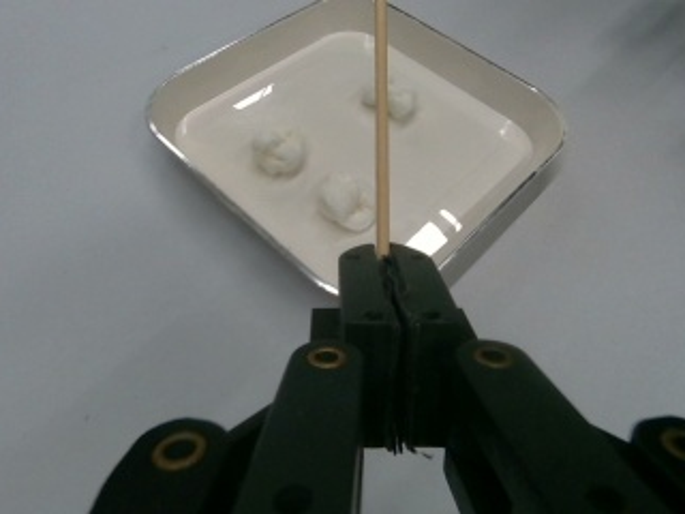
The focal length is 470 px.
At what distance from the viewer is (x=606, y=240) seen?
20.4 centimetres

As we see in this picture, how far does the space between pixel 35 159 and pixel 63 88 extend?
4.8 centimetres

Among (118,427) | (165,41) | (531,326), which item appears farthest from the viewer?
(165,41)

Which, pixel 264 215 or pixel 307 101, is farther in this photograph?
pixel 307 101

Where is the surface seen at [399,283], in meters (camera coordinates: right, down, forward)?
(0.011, 0.005, 0.090)

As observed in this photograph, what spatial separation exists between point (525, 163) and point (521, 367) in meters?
0.176

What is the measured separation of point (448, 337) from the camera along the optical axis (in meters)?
0.075

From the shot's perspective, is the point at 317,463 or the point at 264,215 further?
the point at 264,215

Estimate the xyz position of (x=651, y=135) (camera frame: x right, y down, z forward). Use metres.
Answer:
(0.160, -0.062, 0.242)

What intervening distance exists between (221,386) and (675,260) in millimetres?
194

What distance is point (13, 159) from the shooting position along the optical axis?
203 mm

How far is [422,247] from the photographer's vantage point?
0.193 m

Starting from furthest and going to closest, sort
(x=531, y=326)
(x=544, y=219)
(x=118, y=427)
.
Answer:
(x=544, y=219), (x=531, y=326), (x=118, y=427)

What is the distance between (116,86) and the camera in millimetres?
233

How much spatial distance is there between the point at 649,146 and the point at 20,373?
0.294m

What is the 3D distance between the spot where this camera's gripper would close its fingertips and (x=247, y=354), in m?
0.071

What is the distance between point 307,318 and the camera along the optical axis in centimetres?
17.4

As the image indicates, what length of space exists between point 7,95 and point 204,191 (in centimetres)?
11.9

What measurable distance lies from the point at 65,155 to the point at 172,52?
85 millimetres

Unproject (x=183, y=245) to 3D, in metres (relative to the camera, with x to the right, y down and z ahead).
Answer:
(-0.065, -0.005, 0.187)

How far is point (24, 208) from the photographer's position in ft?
0.625

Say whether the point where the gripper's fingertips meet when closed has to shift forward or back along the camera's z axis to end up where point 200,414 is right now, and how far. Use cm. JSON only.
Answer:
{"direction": "forward", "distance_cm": 3.9}

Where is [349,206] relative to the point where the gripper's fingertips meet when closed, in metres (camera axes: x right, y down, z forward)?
(-0.004, -0.028, 0.072)

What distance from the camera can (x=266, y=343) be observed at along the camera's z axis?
168 mm

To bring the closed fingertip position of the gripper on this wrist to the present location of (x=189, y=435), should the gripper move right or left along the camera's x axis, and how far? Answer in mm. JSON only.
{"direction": "left", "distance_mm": 26}

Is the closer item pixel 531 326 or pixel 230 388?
pixel 230 388

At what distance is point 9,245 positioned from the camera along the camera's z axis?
181mm
